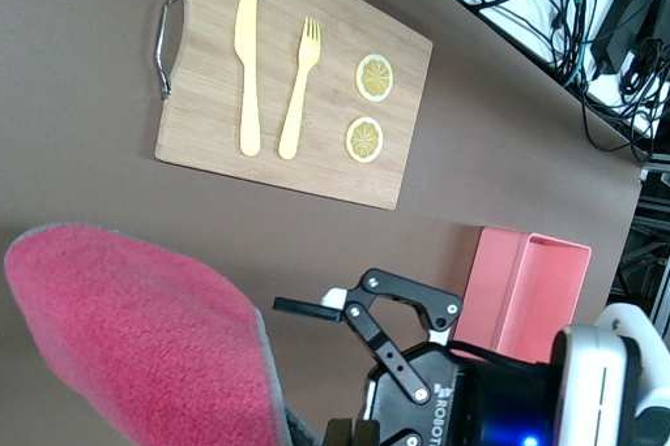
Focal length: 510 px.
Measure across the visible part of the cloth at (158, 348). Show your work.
Real size ~ 8.1 cm
Edge pixels: (99, 413), (224, 278)
Size in the image = sqrt((224 - 99)**2 + (413 - 278)**2) = 184 px
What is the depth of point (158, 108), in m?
0.514
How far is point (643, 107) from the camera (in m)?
1.387
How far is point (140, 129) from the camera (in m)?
0.507
